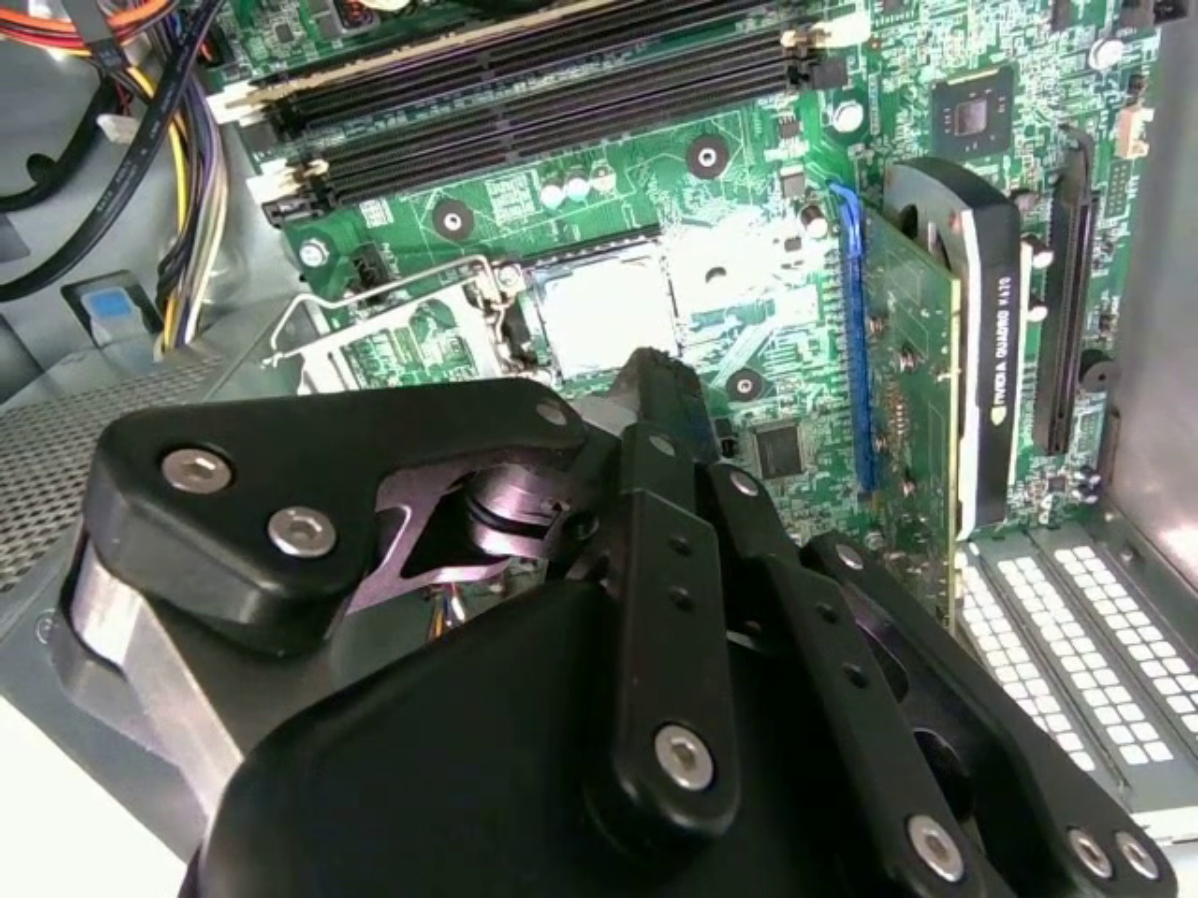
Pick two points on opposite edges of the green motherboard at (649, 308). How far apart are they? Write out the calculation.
True span ≈ 26.2 cm
Opposite edges: (292, 308), (1118, 308)
Span in pixels = 1118 - 292 = 826 px
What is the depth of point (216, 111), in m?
0.182
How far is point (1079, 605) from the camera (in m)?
0.251
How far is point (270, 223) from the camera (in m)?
0.206
